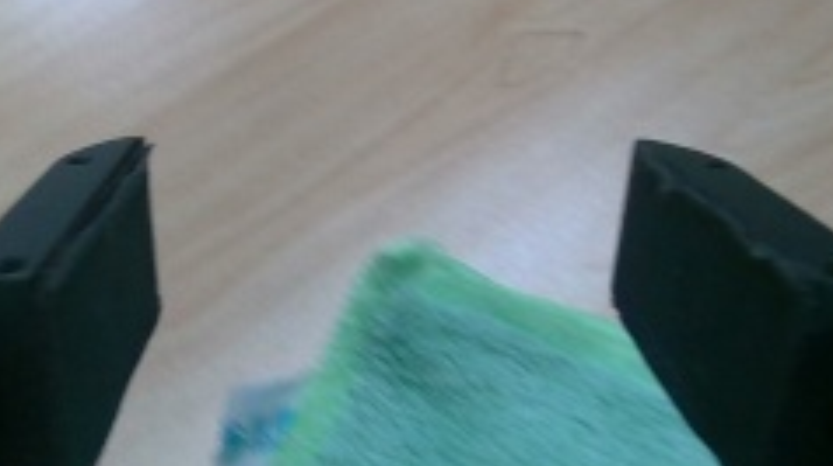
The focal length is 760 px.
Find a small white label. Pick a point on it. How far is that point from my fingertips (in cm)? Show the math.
Where the fingertips would meet: at (373, 170), depth ≈ 10.8 cm
Small white label: at (253, 425), depth ≈ 16.2 cm
Forward = object depth - fingertip depth = 16.2 - 10.8 = 5.4 cm
Right of the fingertips ≈ -2.3 cm
Down from the fingertips ≈ 5.2 cm
Straight-line distance = √(forward² + right² + down²) = √(5.4² + (-2.3)² + 5.2²) = 7.8 cm
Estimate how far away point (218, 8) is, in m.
0.223
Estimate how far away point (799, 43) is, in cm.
21.4
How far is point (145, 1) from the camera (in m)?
0.224
